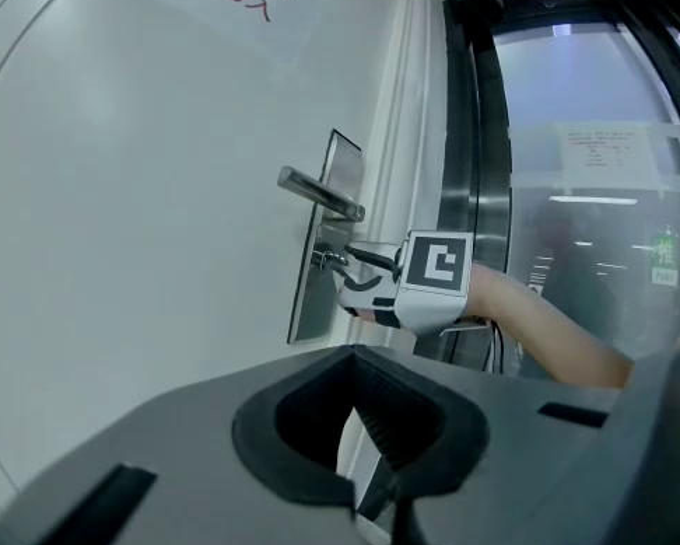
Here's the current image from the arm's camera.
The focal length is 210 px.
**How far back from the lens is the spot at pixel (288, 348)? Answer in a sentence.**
In camera coordinates, the spot at pixel (288, 348) has a depth of 299 millimetres.

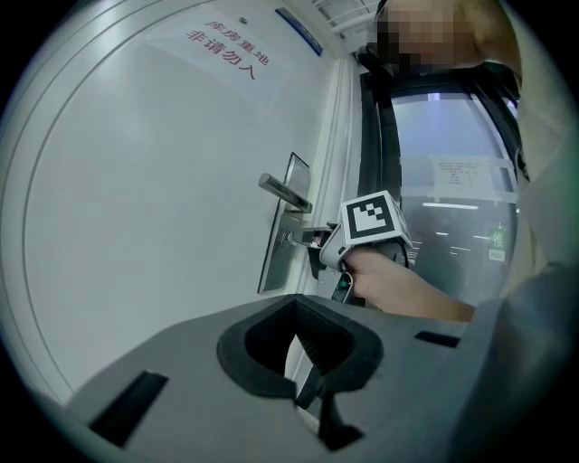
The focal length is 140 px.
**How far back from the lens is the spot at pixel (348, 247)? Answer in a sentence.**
In camera coordinates, the spot at pixel (348, 247) has a depth of 153 millimetres.

